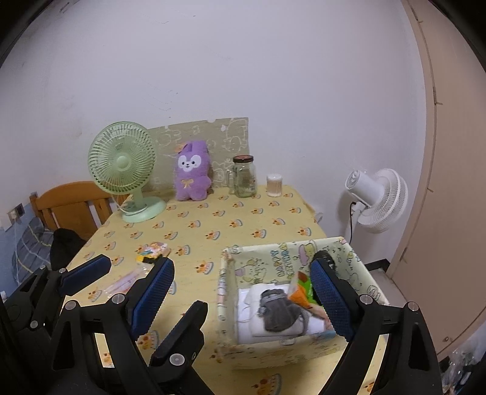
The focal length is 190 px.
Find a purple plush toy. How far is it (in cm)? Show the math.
Pixel: (193, 181)
Edge pixels: (176, 170), (208, 170)
Size in the image = 208 - 176 = 32 px
True size ≈ 11.6 cm
Depth = focal length × true size / size in the image = 190 × 11.6 / 32 = 68.9 cm
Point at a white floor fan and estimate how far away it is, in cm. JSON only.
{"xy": [382, 194], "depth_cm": 58.9}
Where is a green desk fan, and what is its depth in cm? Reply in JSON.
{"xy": [122, 152], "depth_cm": 41.4}
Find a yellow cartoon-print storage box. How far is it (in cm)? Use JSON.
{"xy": [245, 266], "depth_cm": 27.5}
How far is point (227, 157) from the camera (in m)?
0.713
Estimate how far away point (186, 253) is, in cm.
40.6
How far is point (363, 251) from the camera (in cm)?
100.1
